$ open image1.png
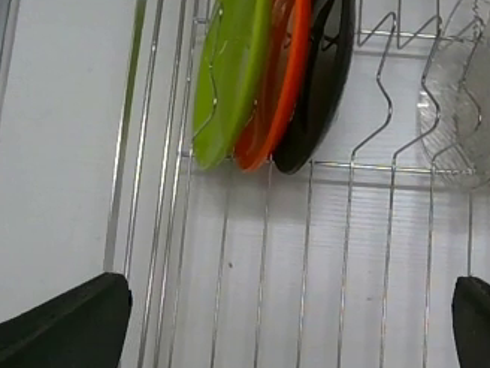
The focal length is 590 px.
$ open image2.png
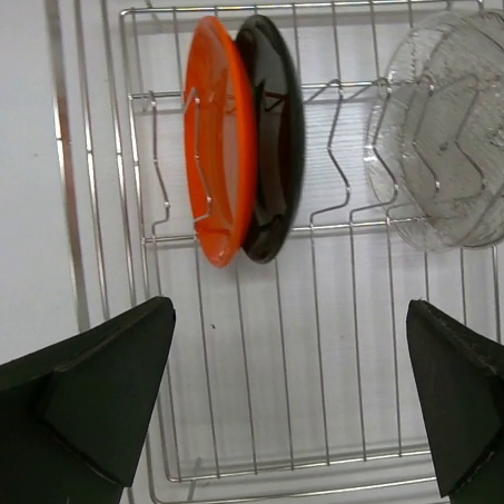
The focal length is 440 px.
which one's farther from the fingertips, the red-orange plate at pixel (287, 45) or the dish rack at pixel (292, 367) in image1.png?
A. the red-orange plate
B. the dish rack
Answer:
B.
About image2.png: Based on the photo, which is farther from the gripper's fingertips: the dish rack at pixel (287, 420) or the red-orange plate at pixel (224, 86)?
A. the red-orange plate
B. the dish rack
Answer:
B.
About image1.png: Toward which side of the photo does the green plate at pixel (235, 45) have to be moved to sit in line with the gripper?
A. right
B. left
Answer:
A.
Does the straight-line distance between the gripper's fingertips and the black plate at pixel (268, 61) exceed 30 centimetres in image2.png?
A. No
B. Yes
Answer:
A.
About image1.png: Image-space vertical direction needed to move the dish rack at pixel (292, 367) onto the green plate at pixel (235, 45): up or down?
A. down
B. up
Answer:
B.
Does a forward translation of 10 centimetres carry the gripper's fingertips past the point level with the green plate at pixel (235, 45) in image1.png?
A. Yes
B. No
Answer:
B.
